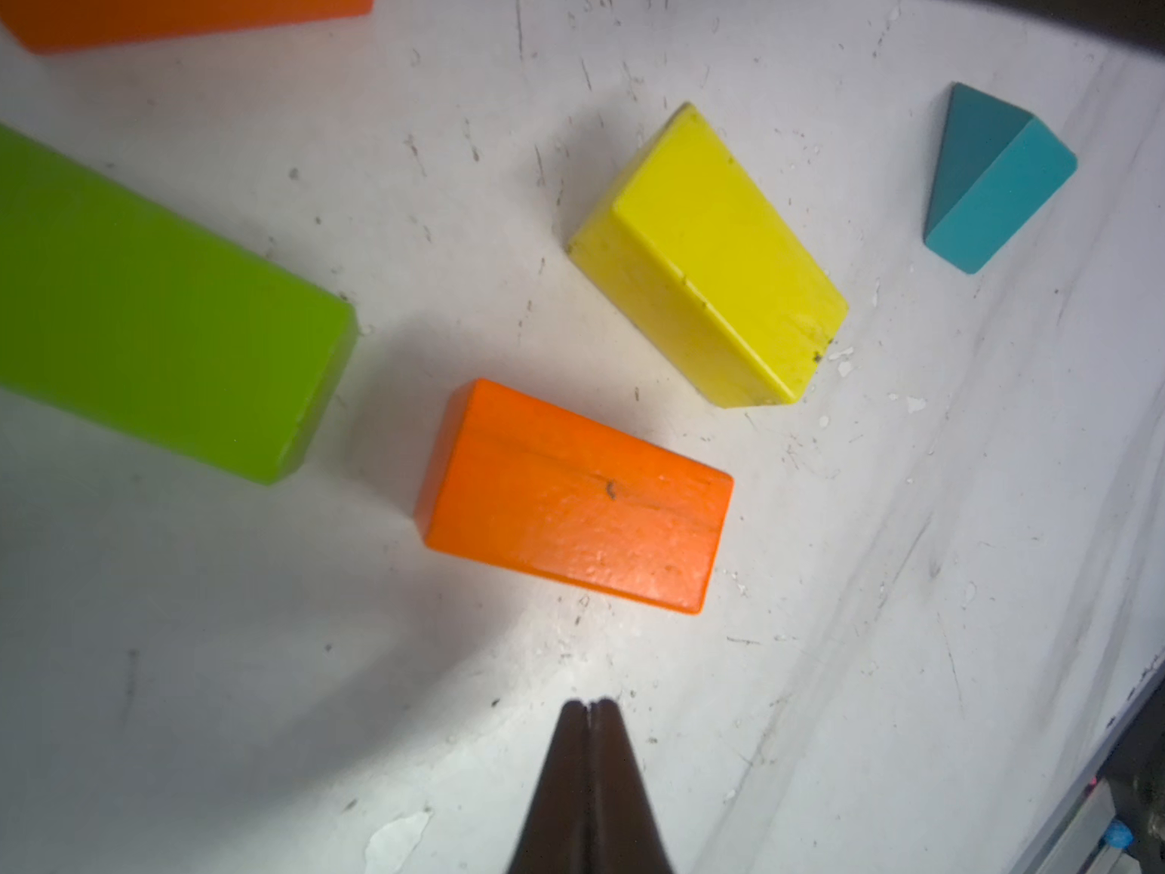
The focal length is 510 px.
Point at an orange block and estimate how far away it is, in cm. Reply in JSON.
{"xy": [576, 498], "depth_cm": 9.7}
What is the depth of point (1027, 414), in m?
0.206
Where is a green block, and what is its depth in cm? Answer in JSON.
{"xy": [101, 309], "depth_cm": 6.9}
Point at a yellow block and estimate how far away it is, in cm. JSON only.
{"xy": [714, 253], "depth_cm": 11.0}
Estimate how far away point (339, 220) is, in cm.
10.6
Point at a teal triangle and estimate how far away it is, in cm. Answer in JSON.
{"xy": [995, 180], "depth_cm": 16.6}
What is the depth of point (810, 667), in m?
0.162
